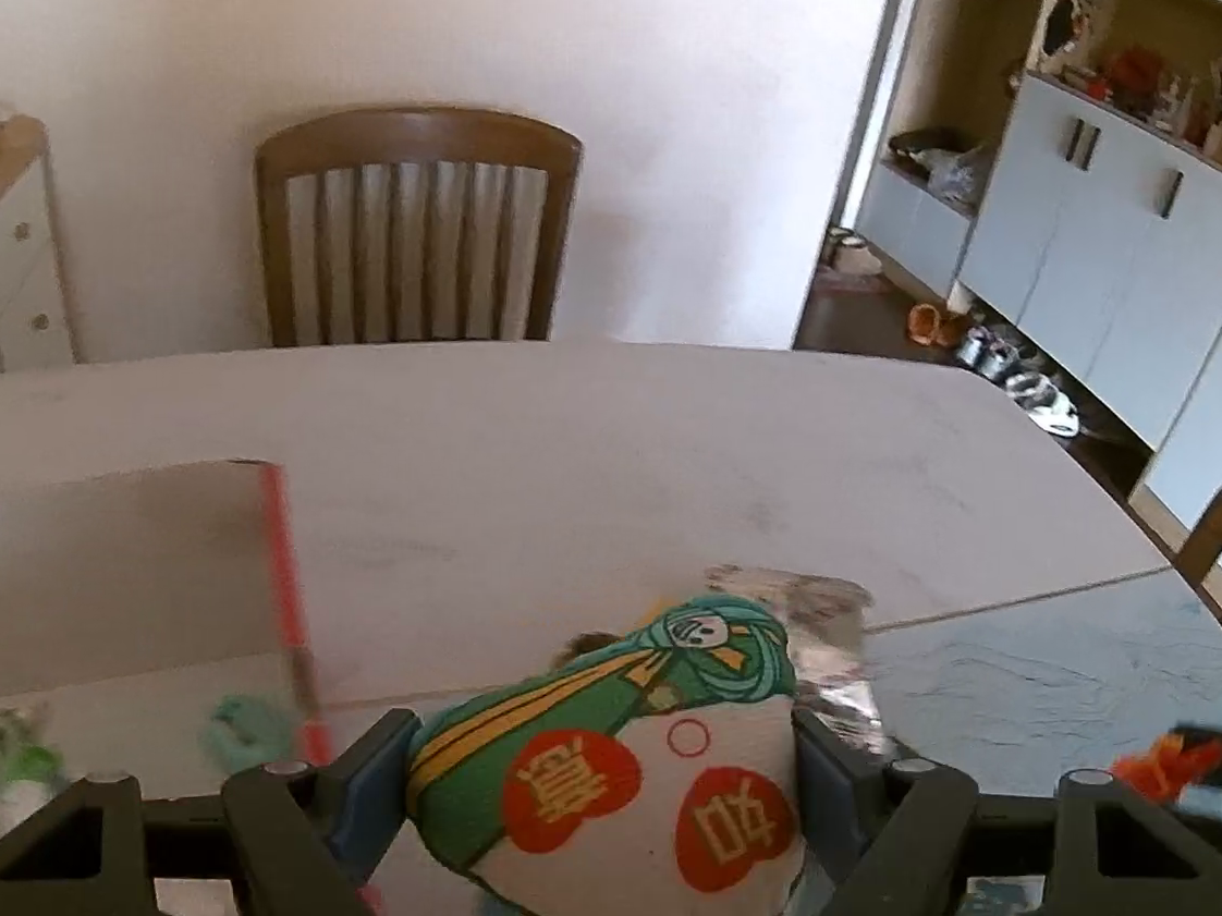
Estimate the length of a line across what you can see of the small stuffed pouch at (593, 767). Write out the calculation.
True size ≈ 6.1 cm
Endpoints: (408, 772), (795, 763)
Size in the image = sqrt((795 - 408)^2 + (772 - 763)^2) = 387 px
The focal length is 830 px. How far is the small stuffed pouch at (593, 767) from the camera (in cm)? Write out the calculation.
Distance from the camera = focal length * true size / size in the image = 830 * 6.1 / 387 = 13.1 cm
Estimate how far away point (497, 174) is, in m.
0.927
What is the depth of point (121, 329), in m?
0.938
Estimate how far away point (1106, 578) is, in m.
0.423
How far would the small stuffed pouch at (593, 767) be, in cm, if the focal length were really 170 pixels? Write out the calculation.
Distance from the camera = focal length * true size / size in the image = 170 * 6.1 / 387 = 2.7 cm
